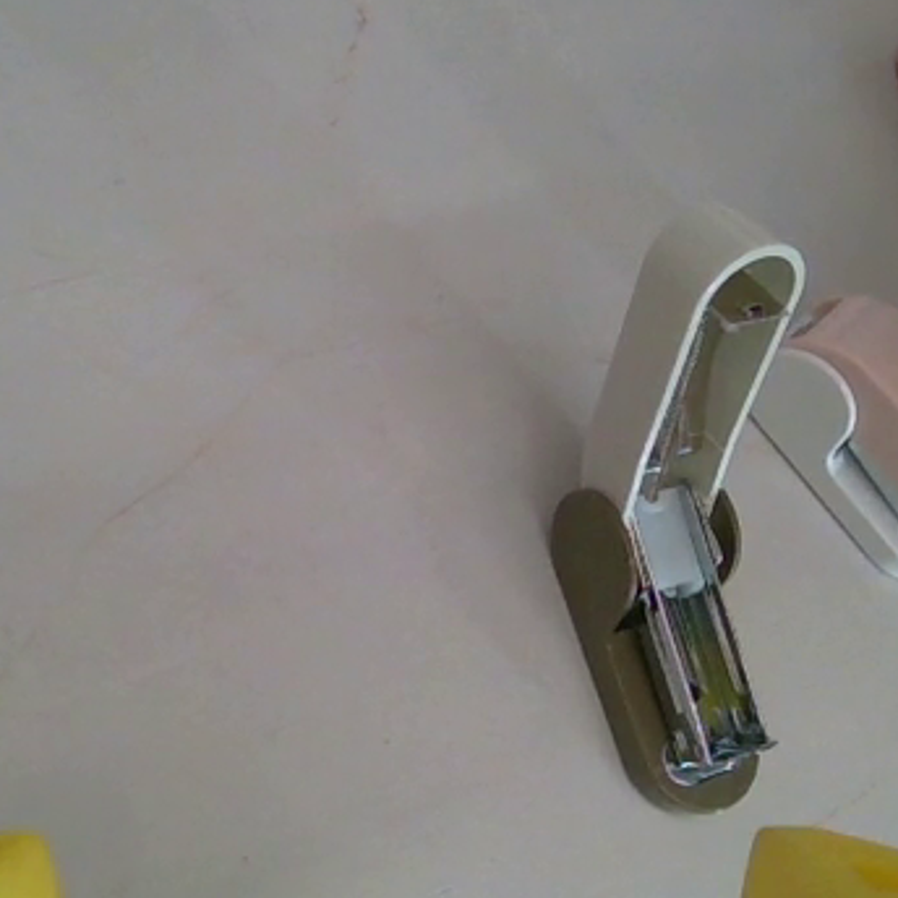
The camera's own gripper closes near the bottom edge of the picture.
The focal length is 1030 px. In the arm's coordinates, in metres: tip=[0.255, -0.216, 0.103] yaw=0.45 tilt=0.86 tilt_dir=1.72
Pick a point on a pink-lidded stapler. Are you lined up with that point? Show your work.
Pink-lidded stapler: at (867, 408)
Going straight down, the gripper lands at: (229, 886)
Error right in the image ≈ 0.125 m
Error up in the image ≈ 0.094 m
Image right, in the arm's axes = (cos(yaw), sin(yaw)) = (cos(0.45), sin(0.45)) = (0.900, 0.435)
Image up, in the arm's axes = (-sin(yaw), cos(yaw)) = (-0.435, 0.900)
Move = error right · image right + error up · image up = 0.125 · (0.900, 0.435) + 0.094 · (-0.435, 0.900) = (0.072, 0.139) m
Goal = tip + move = (0.255, -0.216) + (0.072, 0.139) = (0.327, -0.077) m
Distance to move = √(0.072² + 0.139²) = 0.157 m
Lined up (within 0.02 m)? 0.157 ≥ 0.02, so no
